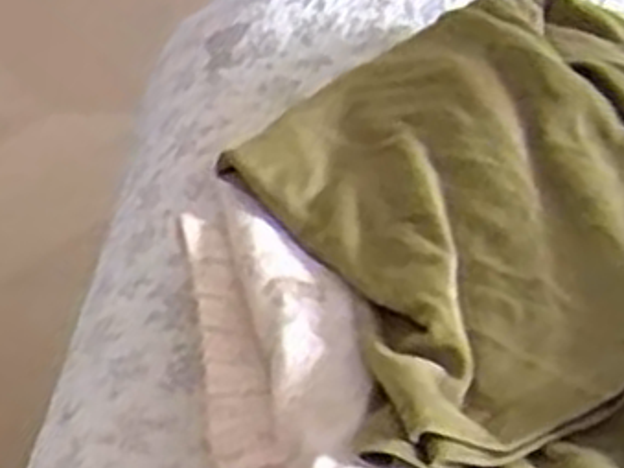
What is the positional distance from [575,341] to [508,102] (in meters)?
0.14

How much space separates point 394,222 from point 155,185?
0.16m

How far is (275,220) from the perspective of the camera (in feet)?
1.74

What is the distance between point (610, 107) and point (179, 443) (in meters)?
0.23

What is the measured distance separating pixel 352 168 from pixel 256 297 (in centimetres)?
9.3

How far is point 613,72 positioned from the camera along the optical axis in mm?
573

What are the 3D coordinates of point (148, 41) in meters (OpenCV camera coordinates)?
(-0.237, -0.277, 1.809)

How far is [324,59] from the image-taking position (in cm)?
67.0

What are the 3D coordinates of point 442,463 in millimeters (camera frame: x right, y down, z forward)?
(43, 75, 415)

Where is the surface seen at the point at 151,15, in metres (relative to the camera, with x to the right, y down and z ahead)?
(-0.237, -0.322, 1.858)

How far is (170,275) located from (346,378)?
14.3 cm

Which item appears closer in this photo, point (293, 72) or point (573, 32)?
point (573, 32)

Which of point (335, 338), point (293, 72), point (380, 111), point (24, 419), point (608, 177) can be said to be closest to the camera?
point (335, 338)

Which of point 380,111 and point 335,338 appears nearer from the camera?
point 335,338

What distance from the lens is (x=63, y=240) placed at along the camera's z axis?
1587mm

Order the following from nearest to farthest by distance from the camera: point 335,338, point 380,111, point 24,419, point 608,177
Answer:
point 335,338, point 608,177, point 380,111, point 24,419

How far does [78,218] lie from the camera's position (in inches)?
63.05

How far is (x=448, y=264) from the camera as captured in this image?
47.6 centimetres

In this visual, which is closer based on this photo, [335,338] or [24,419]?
[335,338]

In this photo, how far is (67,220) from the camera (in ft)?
5.25

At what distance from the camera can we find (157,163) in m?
0.65

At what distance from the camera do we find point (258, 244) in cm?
51.6

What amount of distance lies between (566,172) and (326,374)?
0.14 m
